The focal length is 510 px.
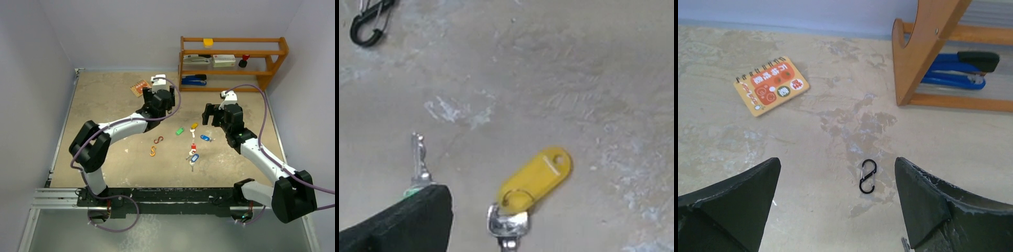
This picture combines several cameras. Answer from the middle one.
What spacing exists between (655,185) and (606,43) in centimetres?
9.2

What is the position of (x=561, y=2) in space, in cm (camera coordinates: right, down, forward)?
(3.5, -7.9, 32.4)

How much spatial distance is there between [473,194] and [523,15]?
11.8 centimetres

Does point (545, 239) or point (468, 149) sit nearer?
point (545, 239)

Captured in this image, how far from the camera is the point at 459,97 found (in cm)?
33.1

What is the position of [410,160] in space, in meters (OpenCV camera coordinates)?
(-0.058, 0.022, 0.332)

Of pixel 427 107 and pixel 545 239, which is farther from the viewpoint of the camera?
pixel 427 107

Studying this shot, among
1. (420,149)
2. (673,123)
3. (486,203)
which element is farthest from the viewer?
(420,149)

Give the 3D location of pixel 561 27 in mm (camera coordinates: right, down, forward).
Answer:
(35, -62, 320)

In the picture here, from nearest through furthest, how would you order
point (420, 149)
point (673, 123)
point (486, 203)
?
point (673, 123), point (486, 203), point (420, 149)

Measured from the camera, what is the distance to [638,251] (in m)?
0.271

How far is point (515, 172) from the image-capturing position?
30.7 centimetres

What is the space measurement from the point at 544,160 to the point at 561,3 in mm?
102

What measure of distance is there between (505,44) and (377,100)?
0.092 metres

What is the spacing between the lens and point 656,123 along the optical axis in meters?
0.285

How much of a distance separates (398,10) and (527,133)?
0.128 metres

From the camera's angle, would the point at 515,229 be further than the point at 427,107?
No

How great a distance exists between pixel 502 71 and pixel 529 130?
4.3 cm

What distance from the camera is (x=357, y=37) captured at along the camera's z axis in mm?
366

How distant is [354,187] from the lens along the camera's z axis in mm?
340

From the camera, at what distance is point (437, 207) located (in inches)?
5.66

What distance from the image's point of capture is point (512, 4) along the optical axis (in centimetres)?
33.5

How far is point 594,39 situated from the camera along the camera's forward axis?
0.310 metres
